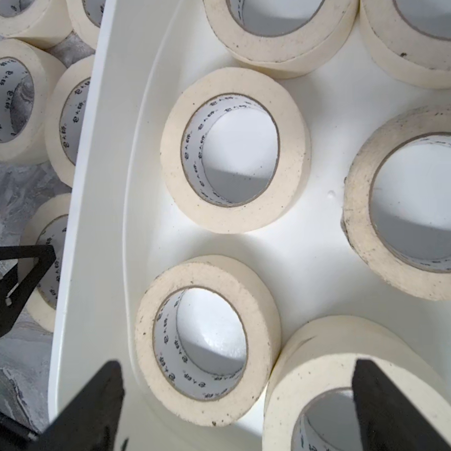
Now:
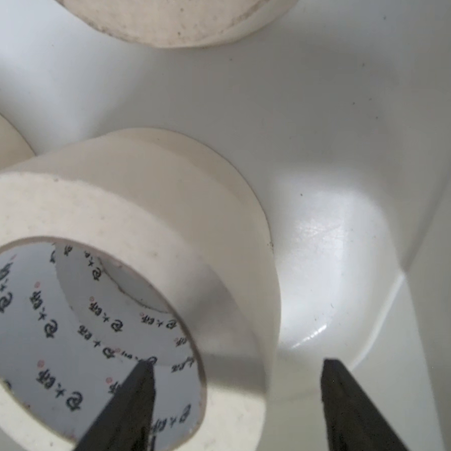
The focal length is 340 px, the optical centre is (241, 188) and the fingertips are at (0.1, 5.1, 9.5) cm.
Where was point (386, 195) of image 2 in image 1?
out of view
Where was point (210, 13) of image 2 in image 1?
[449, 291]
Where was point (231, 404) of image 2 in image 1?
out of view
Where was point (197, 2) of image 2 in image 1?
[443, 284]
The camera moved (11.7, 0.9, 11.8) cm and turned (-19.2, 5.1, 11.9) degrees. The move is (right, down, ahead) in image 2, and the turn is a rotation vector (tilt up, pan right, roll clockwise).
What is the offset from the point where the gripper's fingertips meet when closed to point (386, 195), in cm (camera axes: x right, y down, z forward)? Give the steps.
In image 1: out of view, so can't triangulate
Depth ≈ 13.8 cm
Right of the camera = (x − centre x) × depth ÷ focal length = (386 − 241) × 13.8 ÷ 340 = 5.9 cm
Down from the camera = (y − centre y) × depth ÷ focal length = (195 − 188) × 13.8 ÷ 340 = 0.3 cm
Offset = (right, down, depth) − fingertips = (5.9, 0.3, 13.8) − (0.1, 5.1, 9.5) = (5.8, -4.8, 4.3) cm
Between the fingers? no
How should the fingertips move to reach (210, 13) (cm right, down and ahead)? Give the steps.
In image 1: (449, 291)
Lens distortion: small
Corrected for the turn = (449, 291) rotated by (19.2, -5.1, -11.9) degrees = (409, 134)
Disparity in x = 409 − 210 = 199 px
Pixels from centre = 409 − 241 = 168 px
Depth = (focal length × move right − pixels from centre × move ahead) ÷ disparity = (340 × 11.7 − 168 × 11.8) ÷ 199 = (3978 − 1982.4) ÷ 199 = 1995.6 ÷ 199 = 10.0 cm
Right of the camera ≈ -0.9 cm
Down from the camera ≈ -4.8 cm
Offset = (right, down, depth) − fingertips = (-0.9, -4.8, 10.0) − (0.1, 5.1, 9.5) = (-1.0, -9.9, 0.5) cm
Between the fingers? no
